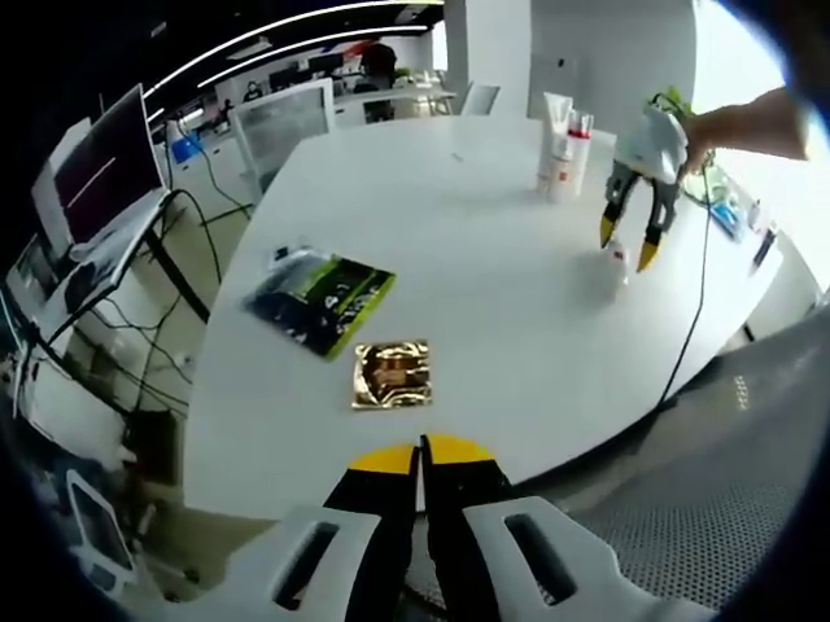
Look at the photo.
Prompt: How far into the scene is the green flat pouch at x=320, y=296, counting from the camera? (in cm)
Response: About 28.2 cm from the camera.

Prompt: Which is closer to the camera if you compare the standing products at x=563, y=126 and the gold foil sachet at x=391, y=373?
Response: Closer: the gold foil sachet

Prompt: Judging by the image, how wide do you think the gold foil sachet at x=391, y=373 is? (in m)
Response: I'd say 0.064 m.

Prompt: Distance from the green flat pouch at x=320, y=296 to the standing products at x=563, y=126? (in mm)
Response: They're about 435 mm apart.

